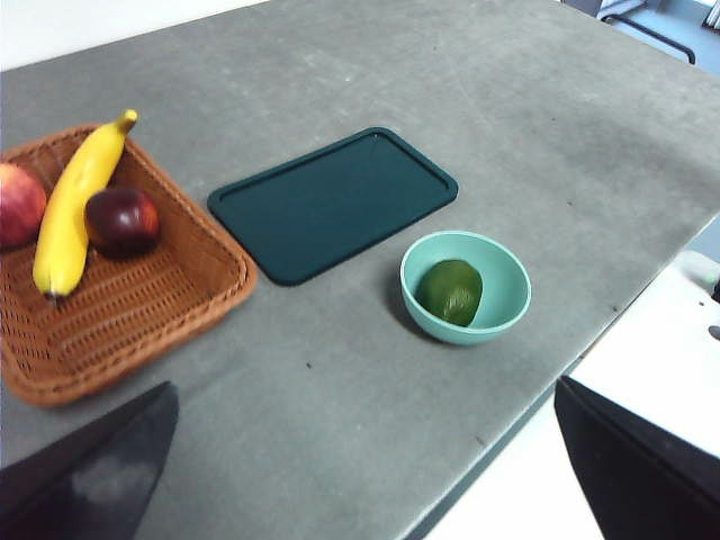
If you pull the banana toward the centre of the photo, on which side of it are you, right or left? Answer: Right
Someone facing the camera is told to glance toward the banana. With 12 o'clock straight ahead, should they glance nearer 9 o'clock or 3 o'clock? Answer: 3 o'clock
